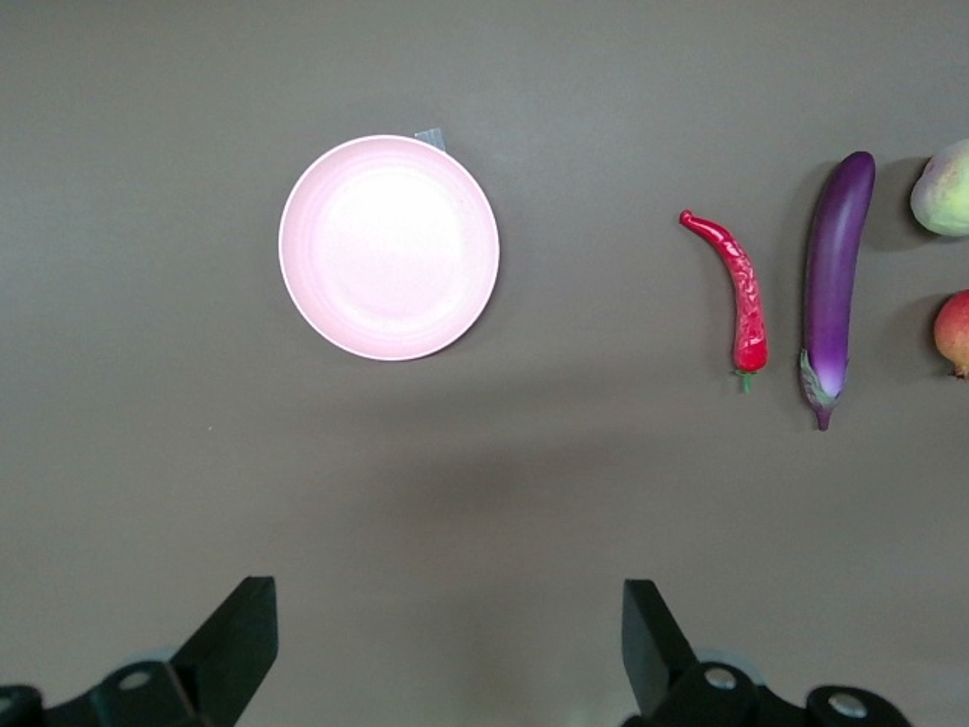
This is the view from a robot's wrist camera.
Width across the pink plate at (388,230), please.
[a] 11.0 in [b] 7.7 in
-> [b]
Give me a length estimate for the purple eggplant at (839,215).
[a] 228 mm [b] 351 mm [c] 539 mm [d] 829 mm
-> [a]
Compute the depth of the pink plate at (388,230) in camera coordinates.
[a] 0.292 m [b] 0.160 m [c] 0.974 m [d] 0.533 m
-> [d]
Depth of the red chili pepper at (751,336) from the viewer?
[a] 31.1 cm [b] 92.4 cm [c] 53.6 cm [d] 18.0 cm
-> [c]
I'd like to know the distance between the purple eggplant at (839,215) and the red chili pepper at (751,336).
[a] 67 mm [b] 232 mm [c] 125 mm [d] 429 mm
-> [c]
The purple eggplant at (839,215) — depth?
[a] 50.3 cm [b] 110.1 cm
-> [a]
